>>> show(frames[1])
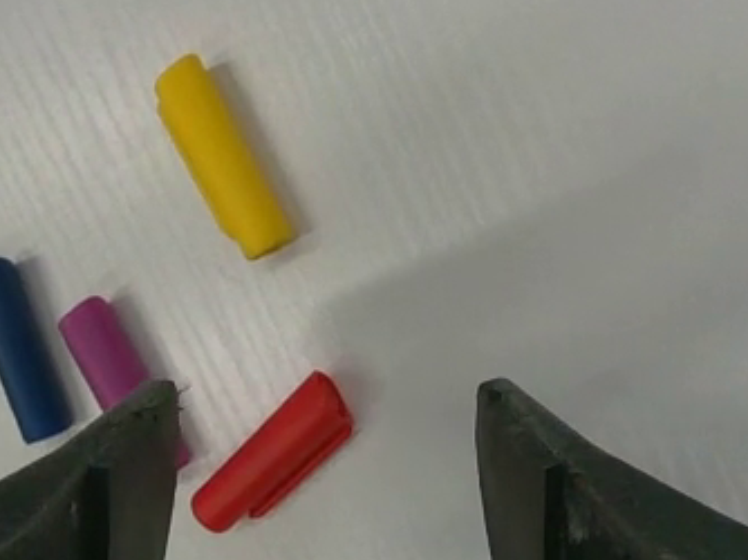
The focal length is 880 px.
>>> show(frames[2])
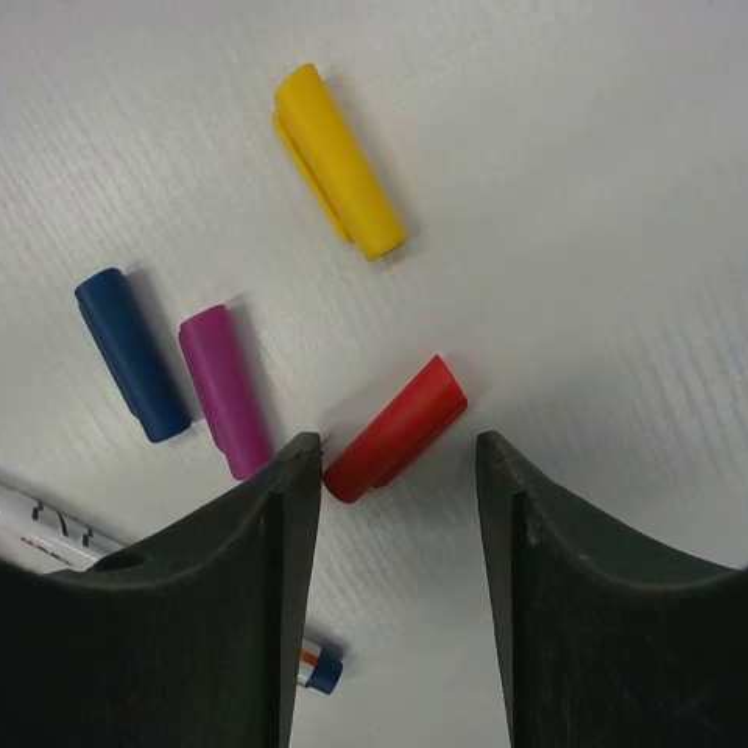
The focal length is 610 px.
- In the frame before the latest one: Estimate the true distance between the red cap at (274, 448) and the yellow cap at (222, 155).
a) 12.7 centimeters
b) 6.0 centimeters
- b)
